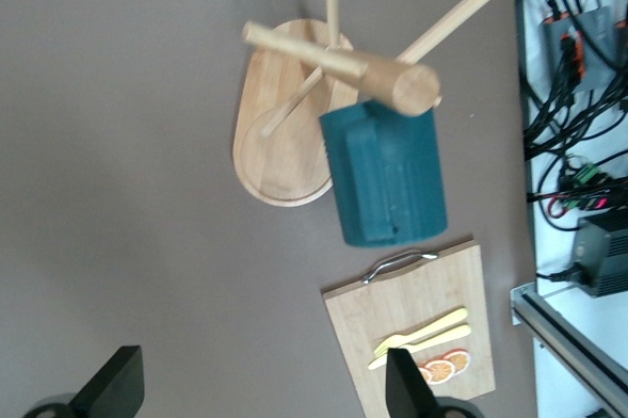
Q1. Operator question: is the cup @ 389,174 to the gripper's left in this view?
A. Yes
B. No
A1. B.

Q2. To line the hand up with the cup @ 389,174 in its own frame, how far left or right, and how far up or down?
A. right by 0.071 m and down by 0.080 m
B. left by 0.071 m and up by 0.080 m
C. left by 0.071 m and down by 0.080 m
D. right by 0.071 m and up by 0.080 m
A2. D.

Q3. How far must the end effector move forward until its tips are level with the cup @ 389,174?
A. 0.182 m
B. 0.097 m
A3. B.

